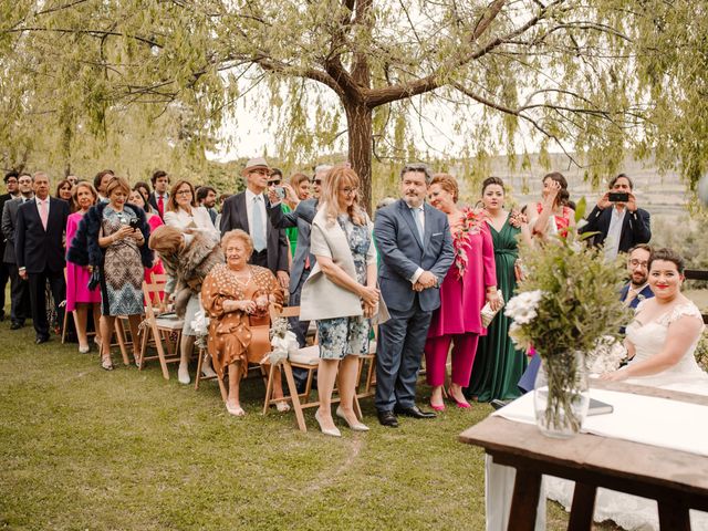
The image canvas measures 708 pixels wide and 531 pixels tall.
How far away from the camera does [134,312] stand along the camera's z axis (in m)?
7.42

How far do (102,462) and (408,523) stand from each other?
2.15 m

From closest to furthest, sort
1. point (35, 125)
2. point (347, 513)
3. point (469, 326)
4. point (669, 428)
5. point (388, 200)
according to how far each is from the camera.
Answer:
1. point (669, 428)
2. point (347, 513)
3. point (469, 326)
4. point (388, 200)
5. point (35, 125)

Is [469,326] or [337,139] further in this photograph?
[337,139]

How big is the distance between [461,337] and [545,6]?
162 inches

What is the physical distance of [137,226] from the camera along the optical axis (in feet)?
24.9

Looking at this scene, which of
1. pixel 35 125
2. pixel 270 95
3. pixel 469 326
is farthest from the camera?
pixel 35 125

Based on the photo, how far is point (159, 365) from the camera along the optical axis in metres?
7.73

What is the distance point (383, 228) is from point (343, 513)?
2.44 metres

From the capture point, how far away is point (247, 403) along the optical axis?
20.3 ft

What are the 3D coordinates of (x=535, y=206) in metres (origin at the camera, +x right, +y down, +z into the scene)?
(1.77, -0.57, 6.70)

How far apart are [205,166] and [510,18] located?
13.4 feet

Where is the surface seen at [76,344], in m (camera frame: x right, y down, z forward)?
(-3.53, 1.01, 8.80)

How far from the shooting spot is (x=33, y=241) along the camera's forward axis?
8.86m

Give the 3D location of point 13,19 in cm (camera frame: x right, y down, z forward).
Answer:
(-386, -279, 784)

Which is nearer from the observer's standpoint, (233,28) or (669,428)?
(669,428)

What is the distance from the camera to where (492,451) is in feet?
8.60

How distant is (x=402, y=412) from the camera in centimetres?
585

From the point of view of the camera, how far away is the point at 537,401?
8.66ft

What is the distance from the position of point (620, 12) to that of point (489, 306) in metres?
4.05

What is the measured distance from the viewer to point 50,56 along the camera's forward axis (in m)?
8.54

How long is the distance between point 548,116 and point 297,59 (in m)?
3.66

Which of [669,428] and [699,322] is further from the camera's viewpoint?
[699,322]
